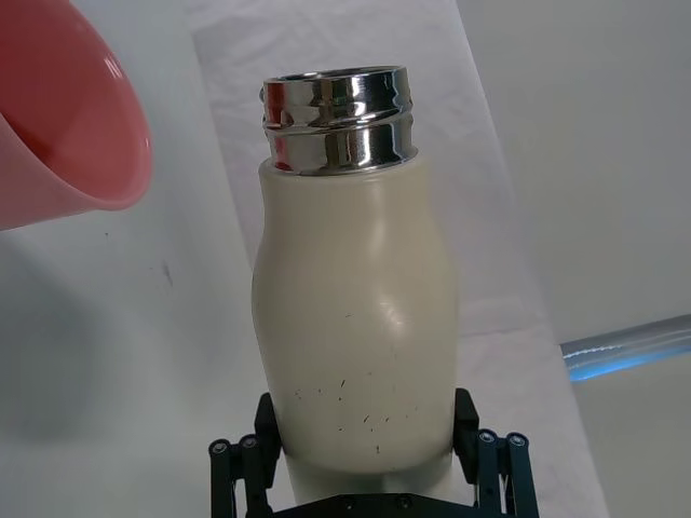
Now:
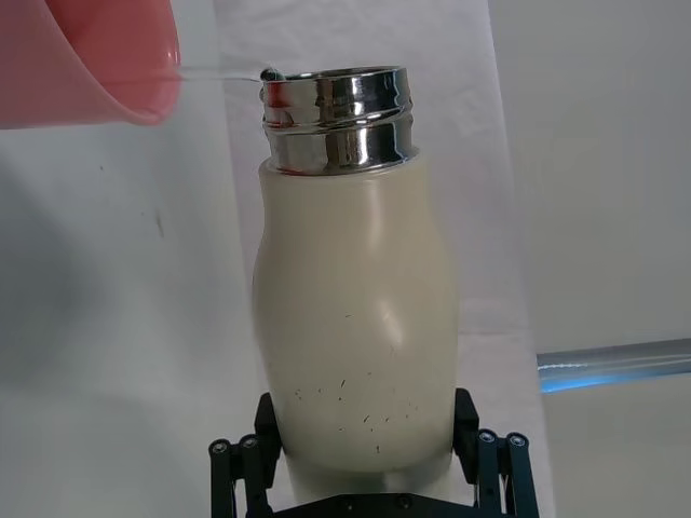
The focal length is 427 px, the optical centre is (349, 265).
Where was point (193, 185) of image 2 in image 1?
[197, 229]
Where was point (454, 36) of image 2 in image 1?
[429, 46]
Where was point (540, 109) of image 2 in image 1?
[531, 99]
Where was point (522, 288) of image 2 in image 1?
[532, 281]
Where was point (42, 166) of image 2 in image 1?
[51, 243]
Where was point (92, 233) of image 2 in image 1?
[103, 294]
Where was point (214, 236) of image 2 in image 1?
[223, 274]
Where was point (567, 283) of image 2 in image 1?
[584, 267]
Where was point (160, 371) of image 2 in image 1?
[183, 410]
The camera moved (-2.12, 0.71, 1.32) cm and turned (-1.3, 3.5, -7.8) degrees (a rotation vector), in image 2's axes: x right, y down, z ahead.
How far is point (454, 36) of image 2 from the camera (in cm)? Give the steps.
Same point in image 1: (429, 46)
Lens distortion: small
Without the rotation = (429, 46) rotated by (1.3, -3.5, 7.8) degrees = (433, 47)
Parallax in x = 433 - 454 = -21 px
Pixels from centre = 433 - 349 = 84 px
Depth = (focal length * move right - pixels from centre * move ahead) / parallax = (427 * (-2.12) - 84 * 1.32) / (-21) = (-905.24 - 110.88) / (-21) = -1016.12 / (-21) = 48.4 cm
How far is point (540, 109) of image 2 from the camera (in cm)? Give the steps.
Same point in image 1: (531, 99)
Lens distortion: small
Without the rotation = (531, 99) rotated by (1.3, -3.5, 7.8) degrees = (523, 116)
Parallax in x = 523 - 540 = -17 px
Pixels from centre = 523 - 349 = 174 px
Depth = (focal length * move right - pixels from centre * move ahead) / parallax = (427 * (-2.12) - 174 * 1.32) / (-17) = (-905.24 - 229.68) / (-17) = -1134.92 / (-17) = 66.8 cm
